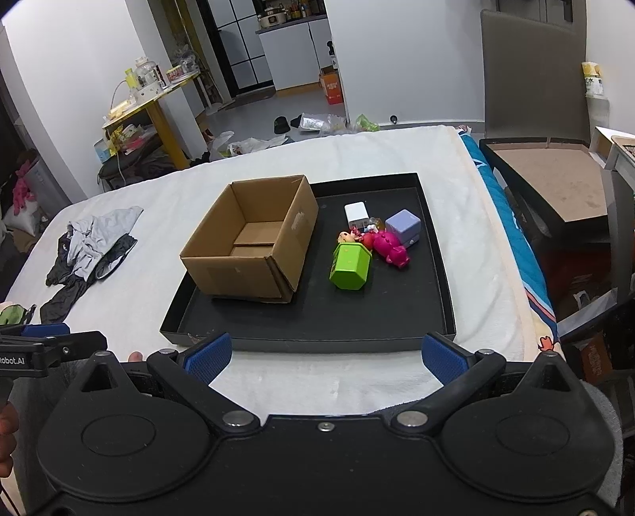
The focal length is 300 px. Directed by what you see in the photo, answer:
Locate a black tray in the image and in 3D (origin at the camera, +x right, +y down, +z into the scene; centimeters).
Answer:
(318, 322), at (-1.2, 8.2, 40.1)

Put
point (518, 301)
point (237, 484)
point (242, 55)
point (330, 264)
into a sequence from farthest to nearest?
point (242, 55) → point (330, 264) → point (518, 301) → point (237, 484)

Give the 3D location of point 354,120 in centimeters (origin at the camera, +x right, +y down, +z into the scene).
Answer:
(16.1, -83.1, 158.6)

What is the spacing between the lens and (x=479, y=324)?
1.109 feet

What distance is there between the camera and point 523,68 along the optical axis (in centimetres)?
55.5

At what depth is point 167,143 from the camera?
1290mm

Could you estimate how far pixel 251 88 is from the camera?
9.656ft

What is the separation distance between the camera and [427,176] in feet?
1.848

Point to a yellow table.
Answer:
(151,107)

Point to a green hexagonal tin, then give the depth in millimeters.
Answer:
(350, 265), 393 millimeters

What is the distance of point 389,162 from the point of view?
633 millimetres

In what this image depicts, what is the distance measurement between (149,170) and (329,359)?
1768 millimetres

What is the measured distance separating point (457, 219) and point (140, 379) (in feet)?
1.632

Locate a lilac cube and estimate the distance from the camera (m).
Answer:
[403,223], 0.432 m

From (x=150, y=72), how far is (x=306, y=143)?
3.394ft

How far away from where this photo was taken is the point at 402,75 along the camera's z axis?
1348mm

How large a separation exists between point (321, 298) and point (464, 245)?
0.238 meters

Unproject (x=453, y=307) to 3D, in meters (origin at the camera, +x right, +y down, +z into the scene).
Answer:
(0.168, 0.060, 0.364)

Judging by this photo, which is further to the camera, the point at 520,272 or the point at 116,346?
the point at 116,346

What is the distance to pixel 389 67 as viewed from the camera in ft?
4.338

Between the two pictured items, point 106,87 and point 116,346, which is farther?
point 106,87

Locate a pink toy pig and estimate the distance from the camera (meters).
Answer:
(391, 246), 0.422 meters

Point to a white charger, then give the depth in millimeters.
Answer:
(356, 214), 505 millimeters
